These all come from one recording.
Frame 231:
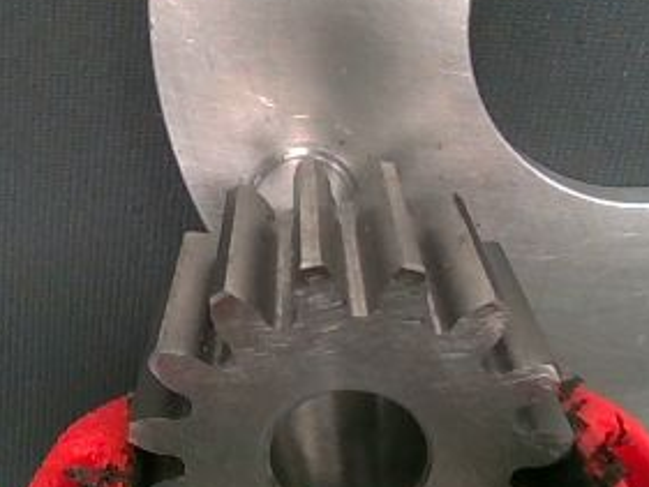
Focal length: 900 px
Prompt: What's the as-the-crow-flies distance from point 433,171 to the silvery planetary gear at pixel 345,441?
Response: They're about 0.047 m apart.

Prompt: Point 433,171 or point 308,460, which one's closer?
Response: Going with point 308,460.

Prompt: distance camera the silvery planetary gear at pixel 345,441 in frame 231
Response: Somewhere near 0.090 m.

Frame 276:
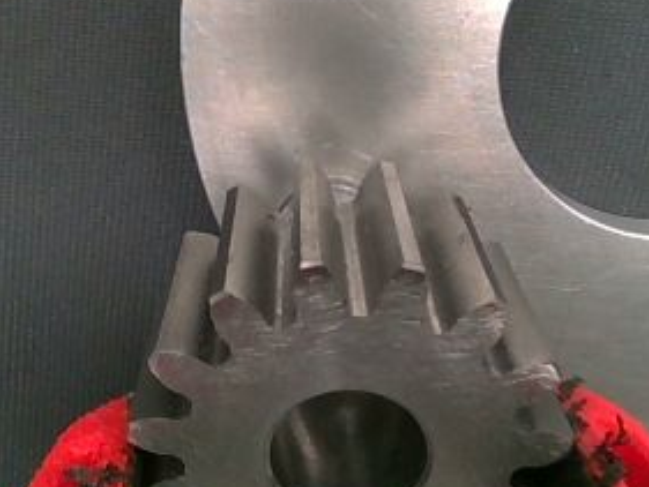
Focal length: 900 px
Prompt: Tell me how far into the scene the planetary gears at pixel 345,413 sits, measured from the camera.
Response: 0.093 m.

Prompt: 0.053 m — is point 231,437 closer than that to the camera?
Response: No.

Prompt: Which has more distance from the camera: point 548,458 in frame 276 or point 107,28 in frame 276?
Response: Farther: point 107,28 in frame 276

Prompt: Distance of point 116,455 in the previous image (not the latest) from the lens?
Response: Looks like 0.079 m.

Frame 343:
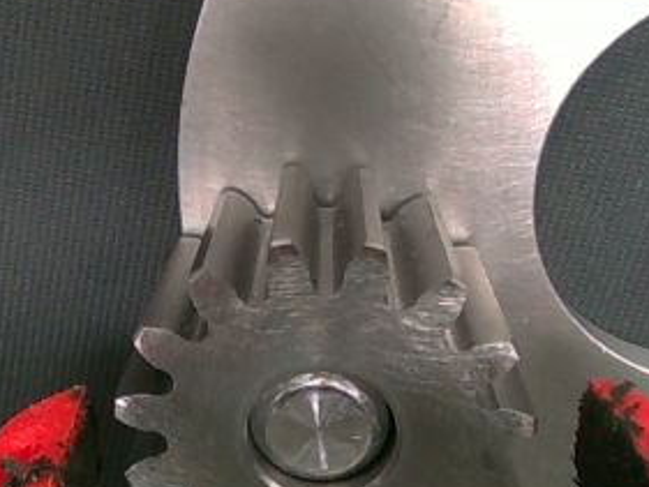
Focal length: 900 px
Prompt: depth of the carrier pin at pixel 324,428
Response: Approximately 0.088 m.

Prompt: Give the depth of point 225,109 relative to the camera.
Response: 0.104 m, roughly.

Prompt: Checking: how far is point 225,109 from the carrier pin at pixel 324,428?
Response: Estimated: 0.039 m.

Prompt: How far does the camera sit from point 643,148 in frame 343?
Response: The camera is 0.112 m from point 643,148 in frame 343.

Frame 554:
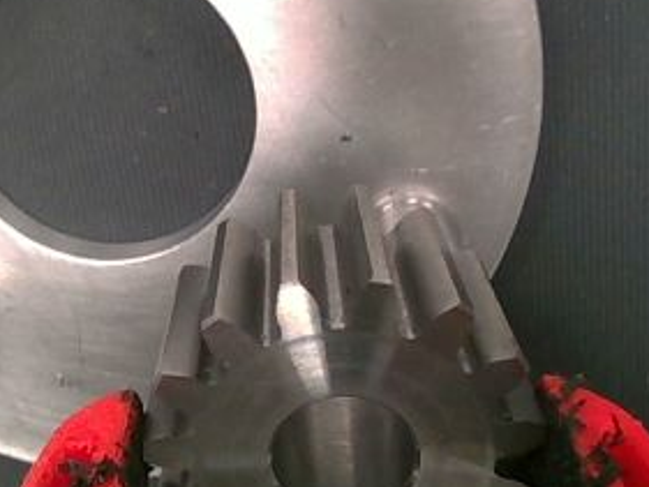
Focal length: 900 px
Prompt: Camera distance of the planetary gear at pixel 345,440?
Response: 0.094 m or so.

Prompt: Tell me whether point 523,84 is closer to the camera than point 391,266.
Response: No.

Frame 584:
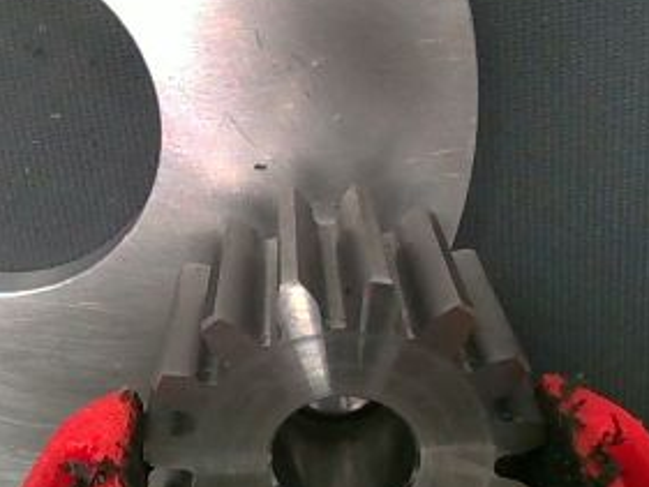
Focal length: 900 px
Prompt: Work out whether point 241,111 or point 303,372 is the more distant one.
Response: It's point 241,111.

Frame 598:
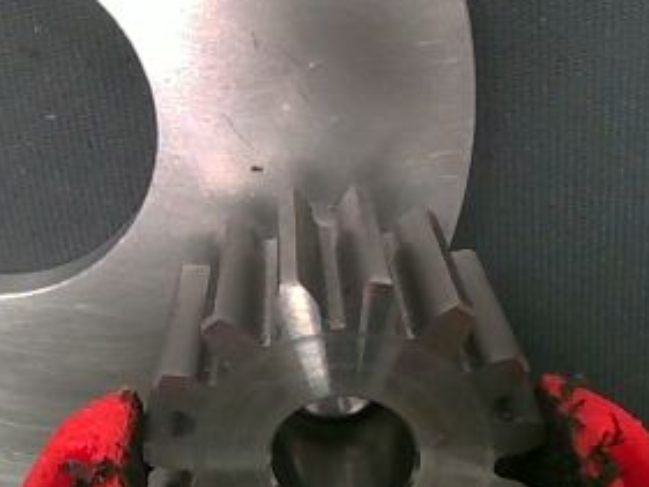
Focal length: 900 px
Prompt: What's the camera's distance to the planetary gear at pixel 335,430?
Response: About 0.101 m.

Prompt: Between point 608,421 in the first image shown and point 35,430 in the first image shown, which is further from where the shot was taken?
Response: Farther: point 35,430 in the first image shown

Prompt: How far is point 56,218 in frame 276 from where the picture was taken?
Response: Depth: 0.137 m.

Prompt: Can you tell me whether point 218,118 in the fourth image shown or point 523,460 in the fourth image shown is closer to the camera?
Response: Should be point 523,460 in the fourth image shown.

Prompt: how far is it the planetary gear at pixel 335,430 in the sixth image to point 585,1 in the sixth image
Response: Around 0.068 m.

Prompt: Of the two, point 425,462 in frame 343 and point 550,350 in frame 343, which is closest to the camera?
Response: Point 425,462 in frame 343 is nearer the lens.

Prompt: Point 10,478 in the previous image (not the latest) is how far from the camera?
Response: Around 0.139 m.

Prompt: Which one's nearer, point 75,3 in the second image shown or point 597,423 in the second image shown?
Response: The closer one is point 597,423 in the second image shown.

